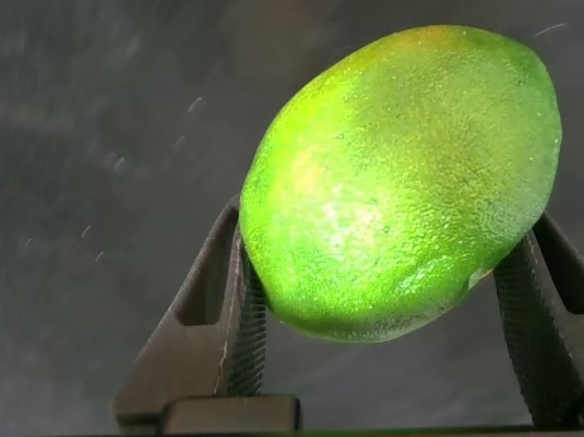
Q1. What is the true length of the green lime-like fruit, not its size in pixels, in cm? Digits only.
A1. 8

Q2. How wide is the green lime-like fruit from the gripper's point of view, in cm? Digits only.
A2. 5

